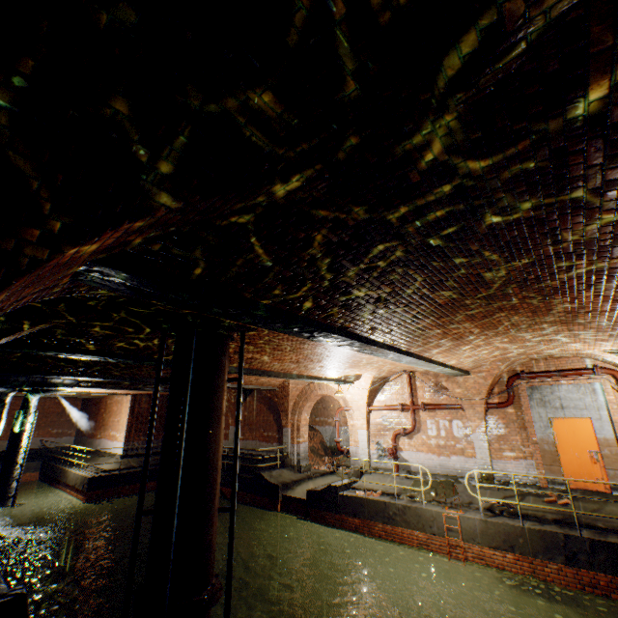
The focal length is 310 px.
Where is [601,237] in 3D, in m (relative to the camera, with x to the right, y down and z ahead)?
(2.86, -0.70, 3.02)

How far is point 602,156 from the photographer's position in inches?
81.4

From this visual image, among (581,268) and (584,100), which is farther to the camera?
(581,268)

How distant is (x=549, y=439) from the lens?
10.3 meters

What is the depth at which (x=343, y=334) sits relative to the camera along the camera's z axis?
530cm

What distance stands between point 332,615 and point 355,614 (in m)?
1.08

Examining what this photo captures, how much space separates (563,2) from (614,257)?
3.18 metres

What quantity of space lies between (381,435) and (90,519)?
50.9ft

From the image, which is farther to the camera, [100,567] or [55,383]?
[100,567]

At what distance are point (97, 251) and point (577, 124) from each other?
11.0ft

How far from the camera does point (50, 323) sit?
5281 mm

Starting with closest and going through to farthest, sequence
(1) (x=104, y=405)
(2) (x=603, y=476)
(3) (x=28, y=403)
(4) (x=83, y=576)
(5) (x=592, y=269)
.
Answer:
(5) (x=592, y=269) → (2) (x=603, y=476) → (4) (x=83, y=576) → (3) (x=28, y=403) → (1) (x=104, y=405)

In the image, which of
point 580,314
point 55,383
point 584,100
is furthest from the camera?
point 55,383

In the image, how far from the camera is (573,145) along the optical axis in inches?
79.0

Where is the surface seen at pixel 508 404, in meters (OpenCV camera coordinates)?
(7.24, 3.45, 11.22)

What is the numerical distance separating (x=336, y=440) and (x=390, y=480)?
3.15 meters

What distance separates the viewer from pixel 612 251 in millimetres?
3258

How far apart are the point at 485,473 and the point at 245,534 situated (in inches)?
447

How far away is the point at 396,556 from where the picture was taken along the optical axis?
1051 cm

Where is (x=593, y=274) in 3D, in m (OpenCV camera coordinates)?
(3.57, -0.43, 3.88)

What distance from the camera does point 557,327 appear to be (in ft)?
22.0

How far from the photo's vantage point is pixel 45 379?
36.8ft

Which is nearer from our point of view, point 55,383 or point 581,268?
point 581,268
